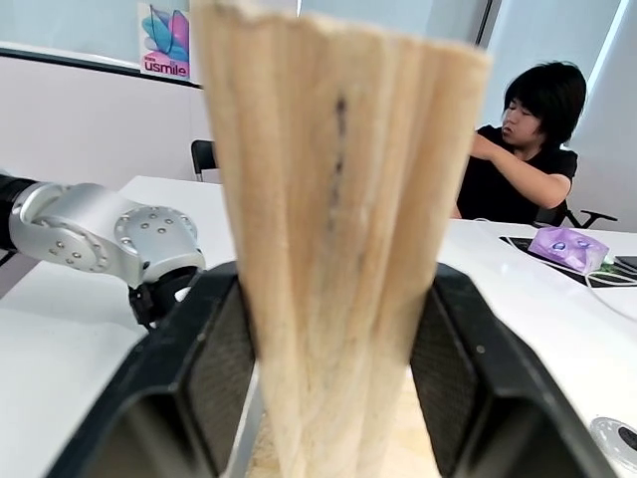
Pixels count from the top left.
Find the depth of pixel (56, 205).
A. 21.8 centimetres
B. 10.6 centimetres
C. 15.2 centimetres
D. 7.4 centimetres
A
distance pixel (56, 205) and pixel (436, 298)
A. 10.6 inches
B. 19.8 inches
A
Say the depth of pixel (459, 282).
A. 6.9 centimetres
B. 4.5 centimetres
A
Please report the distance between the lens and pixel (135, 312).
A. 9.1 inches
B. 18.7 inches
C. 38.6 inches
A
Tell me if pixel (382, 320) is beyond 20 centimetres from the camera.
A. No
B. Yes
A
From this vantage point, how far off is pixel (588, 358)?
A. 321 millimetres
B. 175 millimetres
A
